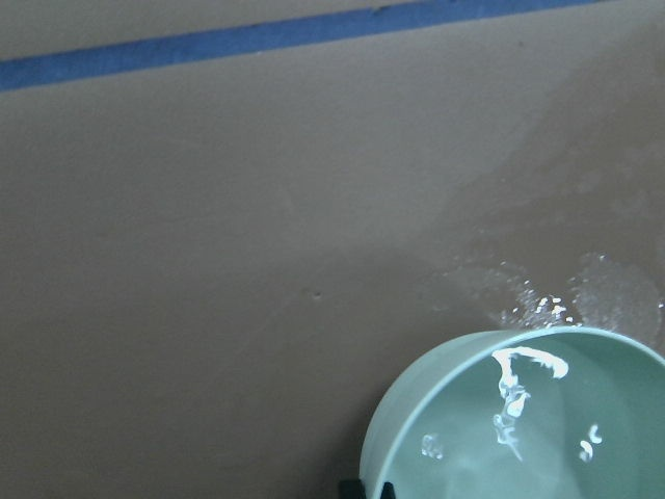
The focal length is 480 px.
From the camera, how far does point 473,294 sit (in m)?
0.19

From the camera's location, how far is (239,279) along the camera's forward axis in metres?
0.17

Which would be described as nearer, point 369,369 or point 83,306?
point 83,306

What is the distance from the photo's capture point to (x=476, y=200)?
0.626 ft

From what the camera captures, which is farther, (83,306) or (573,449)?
(573,449)

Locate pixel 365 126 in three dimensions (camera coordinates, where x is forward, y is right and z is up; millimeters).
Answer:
(180, 12, 47)

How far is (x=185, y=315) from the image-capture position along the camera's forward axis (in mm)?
172

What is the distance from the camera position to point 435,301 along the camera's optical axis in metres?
0.19

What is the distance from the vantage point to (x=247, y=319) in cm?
17.7

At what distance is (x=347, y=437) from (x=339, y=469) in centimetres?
1.3

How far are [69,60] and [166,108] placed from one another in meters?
0.03

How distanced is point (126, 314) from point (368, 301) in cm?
8.7

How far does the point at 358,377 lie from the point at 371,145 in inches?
3.49

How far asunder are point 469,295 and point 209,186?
10.8 centimetres

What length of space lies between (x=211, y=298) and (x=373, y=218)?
0.07 meters

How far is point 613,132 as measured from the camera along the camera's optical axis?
7.87 inches

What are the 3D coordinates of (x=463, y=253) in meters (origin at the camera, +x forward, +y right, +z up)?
(0.191, 0.052, 0.000)

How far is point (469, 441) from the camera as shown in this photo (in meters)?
0.18

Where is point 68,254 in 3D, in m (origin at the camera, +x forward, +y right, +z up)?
(0.164, -0.090, -0.001)

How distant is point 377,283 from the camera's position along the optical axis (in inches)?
7.29
